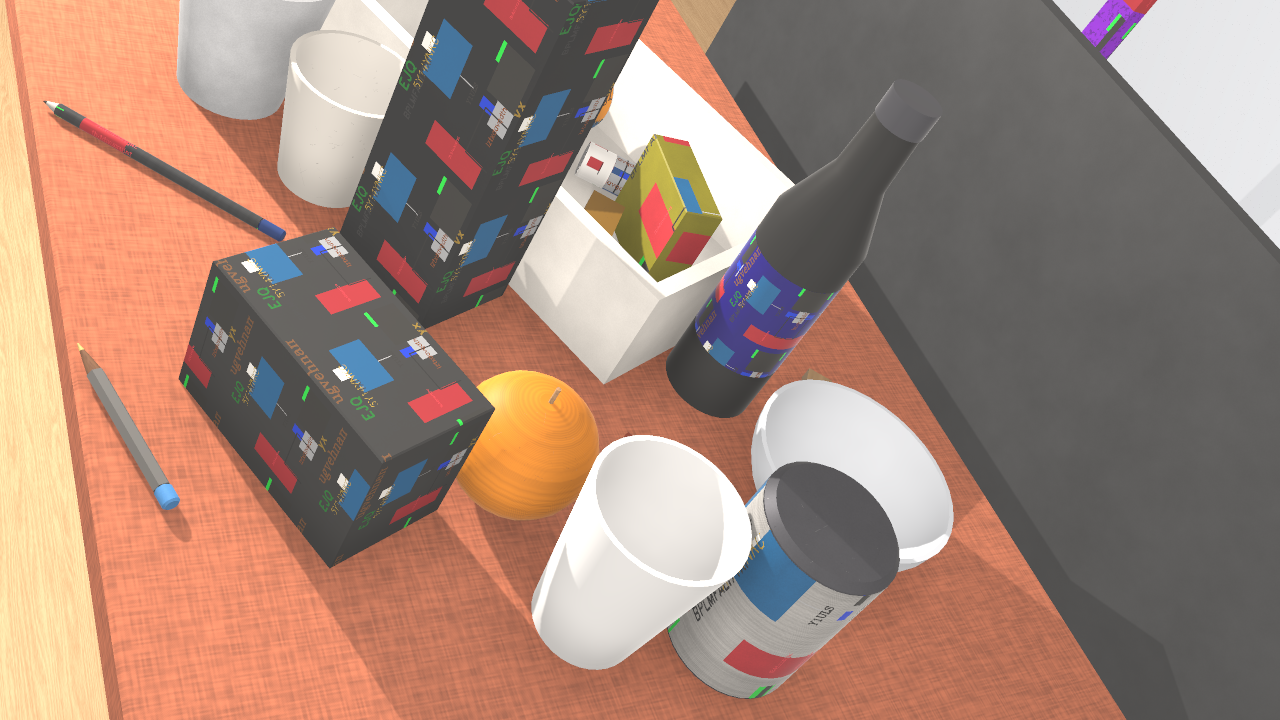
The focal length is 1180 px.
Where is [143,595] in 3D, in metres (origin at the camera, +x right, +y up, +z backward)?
(-0.208, -0.099, -0.494)

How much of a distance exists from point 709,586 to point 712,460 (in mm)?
204

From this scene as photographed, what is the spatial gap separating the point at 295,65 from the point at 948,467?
491mm

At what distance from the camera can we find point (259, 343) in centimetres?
51.8

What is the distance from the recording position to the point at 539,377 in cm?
58.8

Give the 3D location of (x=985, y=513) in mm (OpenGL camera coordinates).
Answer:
(232, -103, -791)

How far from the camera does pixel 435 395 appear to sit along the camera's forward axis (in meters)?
0.526

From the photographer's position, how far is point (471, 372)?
66.5 cm

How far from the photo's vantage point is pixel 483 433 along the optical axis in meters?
0.565

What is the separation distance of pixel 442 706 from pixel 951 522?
0.321m

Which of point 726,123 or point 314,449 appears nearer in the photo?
point 314,449

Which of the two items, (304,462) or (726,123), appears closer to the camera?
(304,462)

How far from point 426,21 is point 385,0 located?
8.46 inches

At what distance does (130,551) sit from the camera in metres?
0.505

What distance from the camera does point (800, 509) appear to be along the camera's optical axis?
544 mm

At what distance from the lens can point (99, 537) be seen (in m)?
0.504

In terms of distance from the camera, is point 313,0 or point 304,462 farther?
point 313,0
